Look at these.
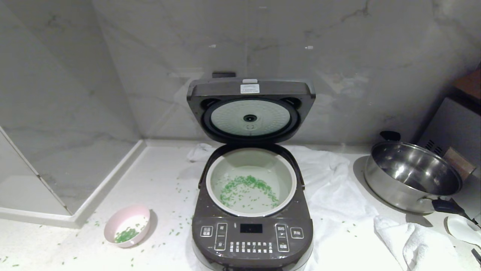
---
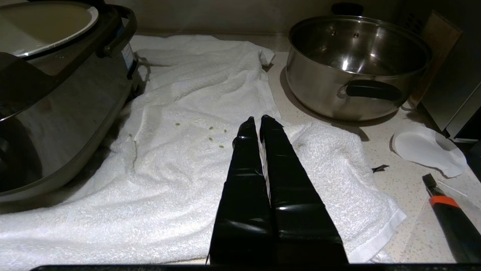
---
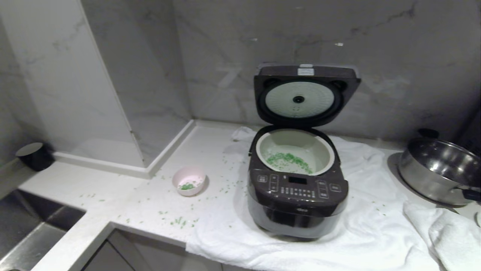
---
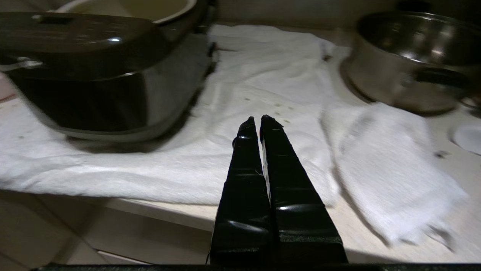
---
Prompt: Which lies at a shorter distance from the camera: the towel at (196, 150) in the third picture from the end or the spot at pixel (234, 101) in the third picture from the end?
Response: towel at (196, 150) in the third picture from the end

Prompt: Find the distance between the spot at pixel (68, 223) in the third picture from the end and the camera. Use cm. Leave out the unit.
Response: 31.2

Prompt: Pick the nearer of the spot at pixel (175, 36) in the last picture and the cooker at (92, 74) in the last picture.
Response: cooker at (92, 74) in the last picture

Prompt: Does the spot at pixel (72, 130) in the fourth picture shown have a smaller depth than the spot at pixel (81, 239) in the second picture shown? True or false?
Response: False

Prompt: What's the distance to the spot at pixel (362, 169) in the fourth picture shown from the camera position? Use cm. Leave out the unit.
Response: 33.4

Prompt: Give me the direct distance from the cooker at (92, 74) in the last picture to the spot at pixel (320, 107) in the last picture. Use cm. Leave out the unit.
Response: 37.5

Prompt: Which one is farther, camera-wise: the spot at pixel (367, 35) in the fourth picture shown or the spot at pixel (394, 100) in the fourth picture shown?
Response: spot at pixel (367, 35) in the fourth picture shown

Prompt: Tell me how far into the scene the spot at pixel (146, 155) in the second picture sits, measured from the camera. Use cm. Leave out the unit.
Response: 38.5

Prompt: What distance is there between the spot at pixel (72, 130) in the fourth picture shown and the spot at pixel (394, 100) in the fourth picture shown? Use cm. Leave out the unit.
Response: 55.5

